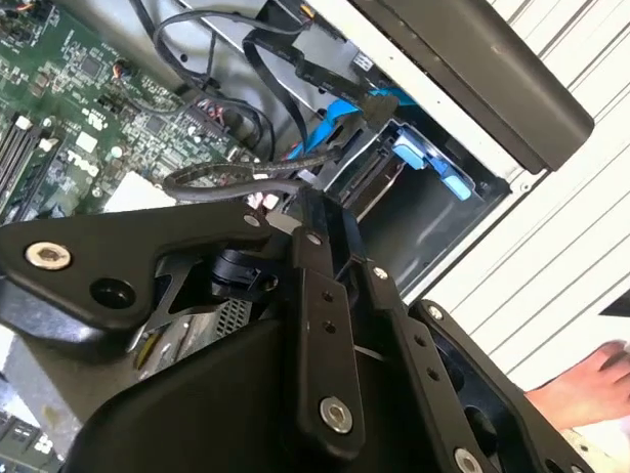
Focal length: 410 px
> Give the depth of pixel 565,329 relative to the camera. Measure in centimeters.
~43.5 centimeters
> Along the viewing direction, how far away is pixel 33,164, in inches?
~12.2 inches
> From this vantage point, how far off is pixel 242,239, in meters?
~0.103 meters
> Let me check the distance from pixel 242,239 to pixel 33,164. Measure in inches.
~11.5 inches
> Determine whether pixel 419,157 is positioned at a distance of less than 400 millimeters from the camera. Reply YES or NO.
YES
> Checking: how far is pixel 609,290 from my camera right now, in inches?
~16.3 inches
